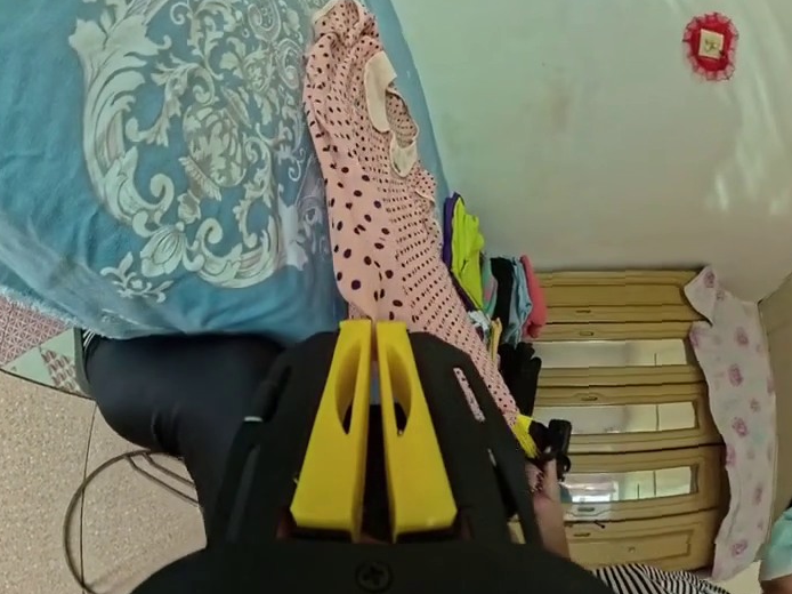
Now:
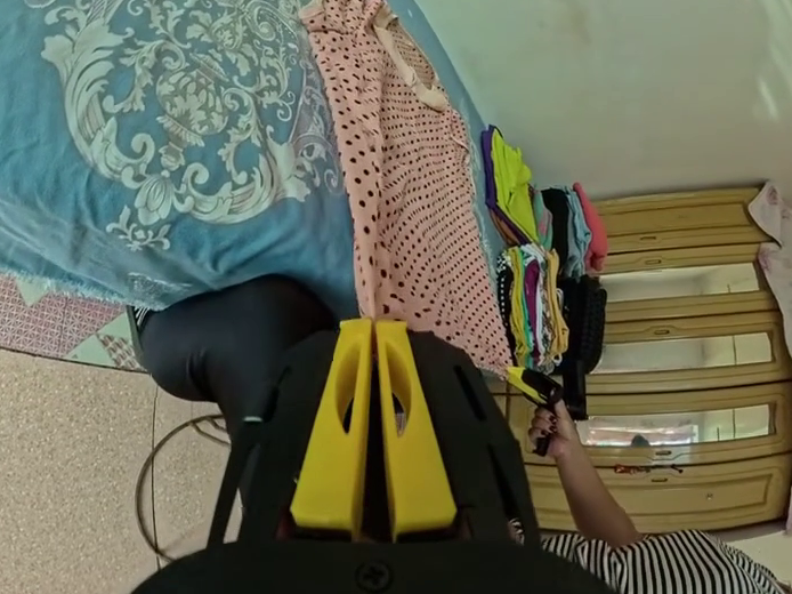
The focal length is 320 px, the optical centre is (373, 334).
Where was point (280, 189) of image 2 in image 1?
[282, 254]
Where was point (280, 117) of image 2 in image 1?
[290, 175]
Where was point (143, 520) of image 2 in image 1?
[70, 552]
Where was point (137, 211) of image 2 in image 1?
[141, 261]
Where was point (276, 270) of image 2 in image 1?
[260, 330]
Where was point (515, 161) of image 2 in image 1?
[472, 230]
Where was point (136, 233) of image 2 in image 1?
[133, 282]
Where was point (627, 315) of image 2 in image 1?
[556, 381]
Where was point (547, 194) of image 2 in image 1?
[495, 263]
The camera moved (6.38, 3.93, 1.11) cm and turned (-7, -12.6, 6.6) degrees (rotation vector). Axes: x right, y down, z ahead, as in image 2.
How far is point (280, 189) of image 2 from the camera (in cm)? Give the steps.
Match in image 1: (282, 254)
Lens distortion: too large to triangulate
Estimated depth ~ 30.9 cm
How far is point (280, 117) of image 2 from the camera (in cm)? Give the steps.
Match in image 1: (290, 175)
Lens distortion: too large to triangulate
Estimated depth ~ 31.4 cm
